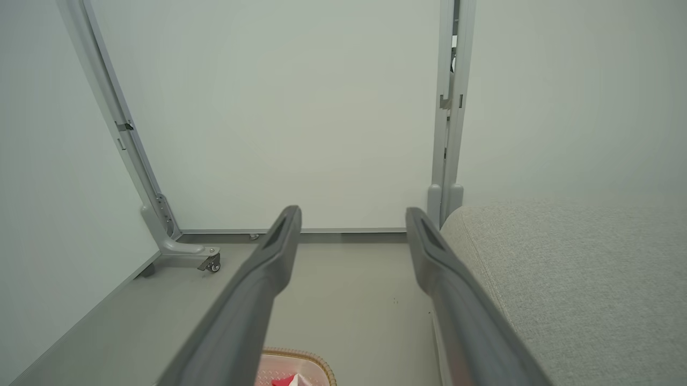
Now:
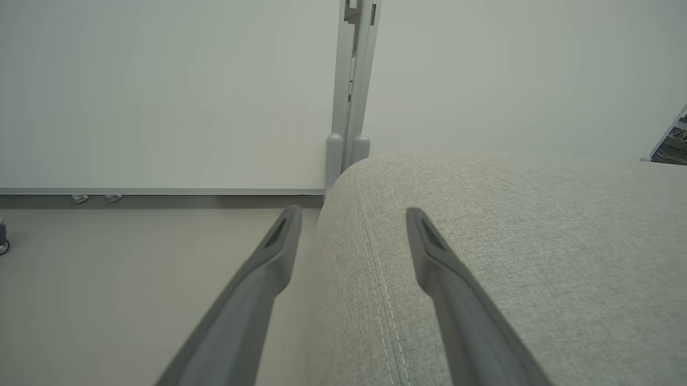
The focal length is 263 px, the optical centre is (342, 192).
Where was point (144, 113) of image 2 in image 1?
[304, 179]
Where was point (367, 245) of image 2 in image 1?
[476, 254]
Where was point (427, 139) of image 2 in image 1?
[515, 182]
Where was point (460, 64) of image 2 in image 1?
[537, 122]
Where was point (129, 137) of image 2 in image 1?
[293, 194]
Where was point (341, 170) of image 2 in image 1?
[440, 212]
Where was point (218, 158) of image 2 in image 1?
[348, 206]
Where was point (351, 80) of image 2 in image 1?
[445, 144]
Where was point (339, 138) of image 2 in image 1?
[438, 187]
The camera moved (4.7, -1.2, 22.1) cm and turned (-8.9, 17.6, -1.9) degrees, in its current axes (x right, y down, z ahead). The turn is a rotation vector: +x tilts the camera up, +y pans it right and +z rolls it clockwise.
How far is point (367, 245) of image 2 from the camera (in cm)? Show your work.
In image 1: (476, 254)
Lens distortion: small
Corrected for the turn = (476, 254) rotated by (8.9, -17.6, 1.9) degrees = (382, 211)
Shift in y = 211 - 245 = -34 px
Pixels from centre = 211 - 192 = 19 px
Depth = (focal length * move down - pixels from centre * move ahead) / shift = (263 * (-1.2) - 19 * 22.1) / (-34) = (-315.6 - 419.9) / (-34) = -735.5 / (-34) = 21.6 cm
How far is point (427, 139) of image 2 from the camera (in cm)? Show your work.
In image 1: (515, 182)
Lens distortion: small
Corrected for the turn = (515, 182) rotated by (8.9, -17.6, 1.9) degrees = (419, 148)
Shift in y = 148 - 139 = 9 px, too small to triangulate
Estimated depth ≈ 66.2 cm
